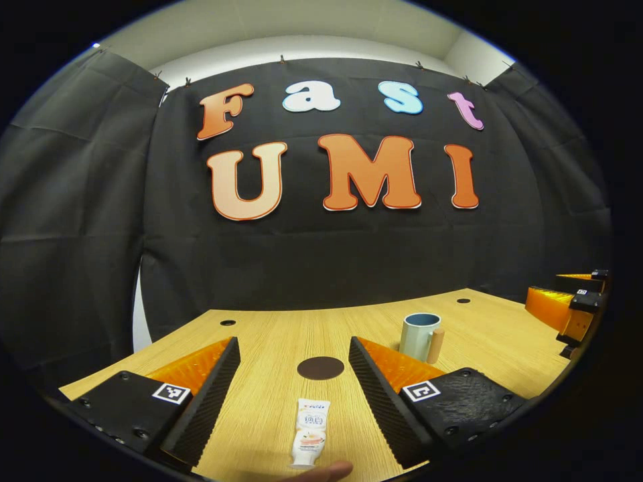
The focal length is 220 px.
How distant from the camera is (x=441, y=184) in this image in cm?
36.4

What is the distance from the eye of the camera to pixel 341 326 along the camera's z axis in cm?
30.1

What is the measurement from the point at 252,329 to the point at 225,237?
179mm

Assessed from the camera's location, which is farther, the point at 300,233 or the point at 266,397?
the point at 300,233

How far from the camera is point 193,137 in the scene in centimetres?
32.1

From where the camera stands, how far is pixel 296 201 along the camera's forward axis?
13.49 inches

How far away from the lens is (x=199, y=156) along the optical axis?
0.322m

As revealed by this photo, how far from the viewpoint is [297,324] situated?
312mm

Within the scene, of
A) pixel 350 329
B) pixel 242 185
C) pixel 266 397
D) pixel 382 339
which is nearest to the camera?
pixel 266 397

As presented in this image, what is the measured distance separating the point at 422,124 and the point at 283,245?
0.399m

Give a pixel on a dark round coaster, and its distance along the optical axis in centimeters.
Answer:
[320, 367], 19.3 centimeters

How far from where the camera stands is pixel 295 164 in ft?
1.110

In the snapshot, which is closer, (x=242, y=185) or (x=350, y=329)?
(x=350, y=329)

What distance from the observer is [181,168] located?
12.35 inches

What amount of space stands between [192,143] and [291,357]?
44.2 centimetres

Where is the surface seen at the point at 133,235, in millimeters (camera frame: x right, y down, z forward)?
(-334, -15, 276)

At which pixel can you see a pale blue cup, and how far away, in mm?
(420, 337), 180 mm

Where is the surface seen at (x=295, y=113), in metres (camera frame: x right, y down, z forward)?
(-0.040, -0.277, 0.341)

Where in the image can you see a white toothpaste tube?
[311,432]

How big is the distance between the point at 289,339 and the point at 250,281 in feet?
0.469
